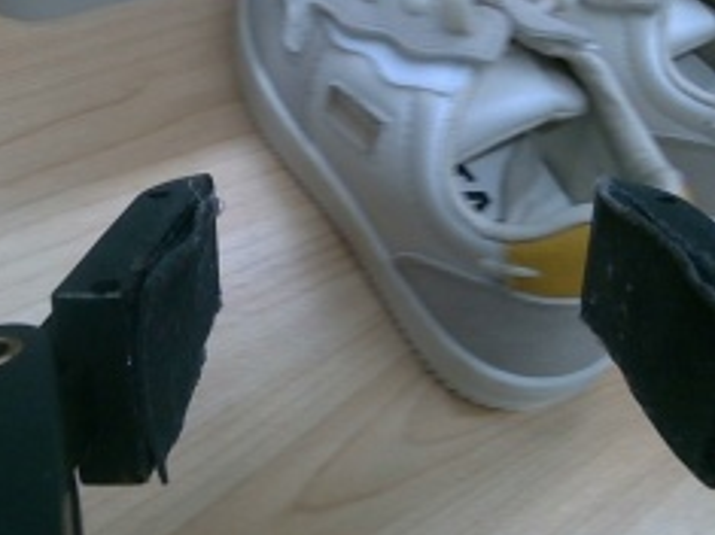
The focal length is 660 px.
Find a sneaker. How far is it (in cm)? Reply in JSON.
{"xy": [442, 110], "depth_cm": 14.4}
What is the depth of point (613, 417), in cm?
17.4
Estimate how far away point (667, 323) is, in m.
0.079
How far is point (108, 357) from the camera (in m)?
0.069
